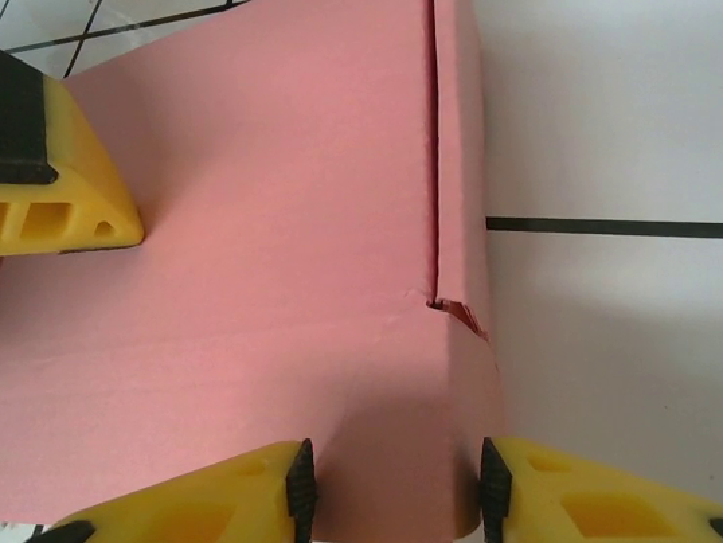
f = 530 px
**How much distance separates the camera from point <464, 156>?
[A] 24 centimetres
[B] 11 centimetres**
[B]

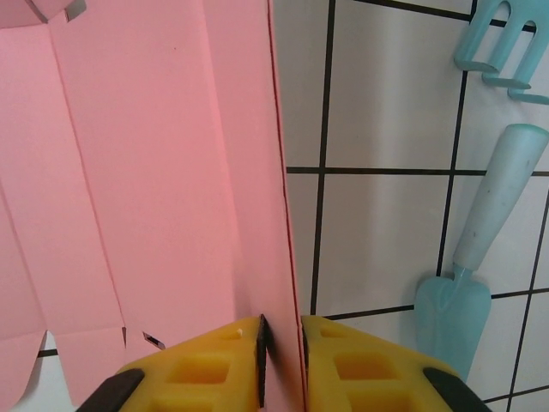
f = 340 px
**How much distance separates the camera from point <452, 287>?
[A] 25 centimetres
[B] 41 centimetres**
[A]

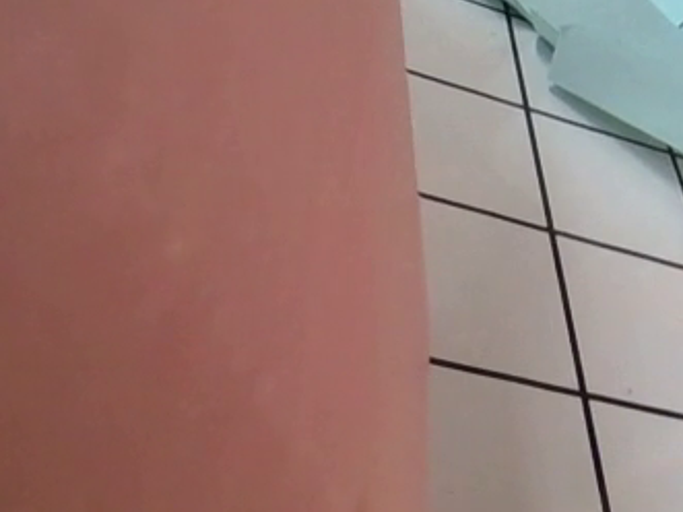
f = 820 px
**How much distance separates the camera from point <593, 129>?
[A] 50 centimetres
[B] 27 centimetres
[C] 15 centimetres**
[A]

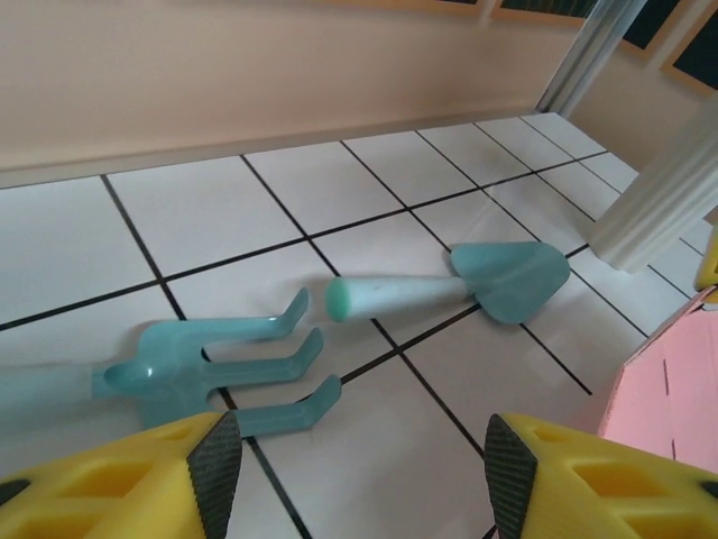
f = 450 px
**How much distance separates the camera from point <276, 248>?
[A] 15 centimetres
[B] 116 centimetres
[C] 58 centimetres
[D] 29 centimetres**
[D]

